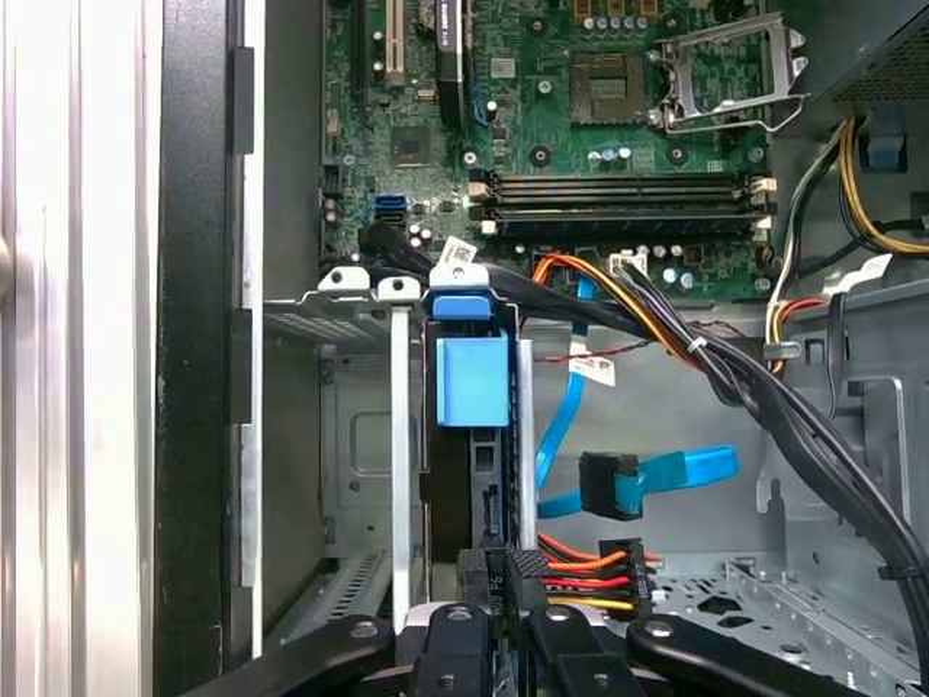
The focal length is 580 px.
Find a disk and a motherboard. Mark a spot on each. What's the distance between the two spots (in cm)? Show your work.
Disk: at (468, 421), depth: about 16.7 cm
Motherboard: at (581, 102), depth: about 31.5 cm
Gap in the image plane: about 17.1 cm
Depth gap = 31.5 - 16.7 = 14.8 cm
Straight-line distance = sqrt(gap in the image plane^2 + depth gap^2) = sqrt(17.1^2 + 14.8^2) = 22.6 cm
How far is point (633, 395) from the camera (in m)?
0.33
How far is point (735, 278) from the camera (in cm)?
31.0
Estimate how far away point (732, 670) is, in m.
0.10
